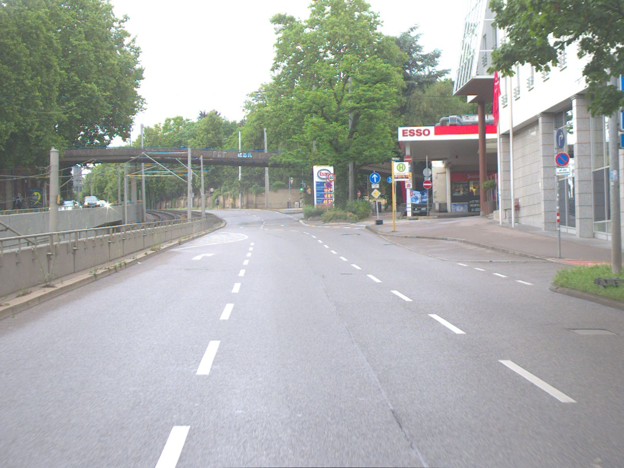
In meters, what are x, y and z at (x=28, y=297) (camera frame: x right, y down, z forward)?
(-4.19, 0.94, 19.82)

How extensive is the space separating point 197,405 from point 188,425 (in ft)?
3.27

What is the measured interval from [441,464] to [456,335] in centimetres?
784

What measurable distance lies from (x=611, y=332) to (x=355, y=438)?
814 centimetres

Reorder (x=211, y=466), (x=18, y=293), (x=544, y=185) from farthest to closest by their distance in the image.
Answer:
(x=544, y=185)
(x=18, y=293)
(x=211, y=466)

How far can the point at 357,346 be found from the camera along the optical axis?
1463 cm

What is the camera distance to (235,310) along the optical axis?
1959 cm

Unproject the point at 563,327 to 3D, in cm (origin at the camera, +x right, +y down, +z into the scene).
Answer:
(319, 118, 1691)

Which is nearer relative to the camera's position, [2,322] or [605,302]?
[2,322]

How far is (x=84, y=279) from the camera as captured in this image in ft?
82.1

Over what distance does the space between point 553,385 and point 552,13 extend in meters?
10.2

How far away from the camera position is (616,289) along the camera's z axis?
865 inches

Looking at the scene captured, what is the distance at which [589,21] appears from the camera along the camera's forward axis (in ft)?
64.2

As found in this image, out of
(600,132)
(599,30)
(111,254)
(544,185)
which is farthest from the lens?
(544,185)

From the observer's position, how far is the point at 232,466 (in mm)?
7835

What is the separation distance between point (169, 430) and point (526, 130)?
57.7m

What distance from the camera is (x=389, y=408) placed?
10069 millimetres

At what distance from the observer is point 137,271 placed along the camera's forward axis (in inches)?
1170

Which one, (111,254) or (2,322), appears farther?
(111,254)

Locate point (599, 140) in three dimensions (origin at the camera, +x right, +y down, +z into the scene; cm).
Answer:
(1075, -346, 4995)

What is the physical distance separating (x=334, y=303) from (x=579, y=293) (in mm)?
5209

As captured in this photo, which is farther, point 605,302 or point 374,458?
point 605,302

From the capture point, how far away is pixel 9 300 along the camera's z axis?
62.5ft
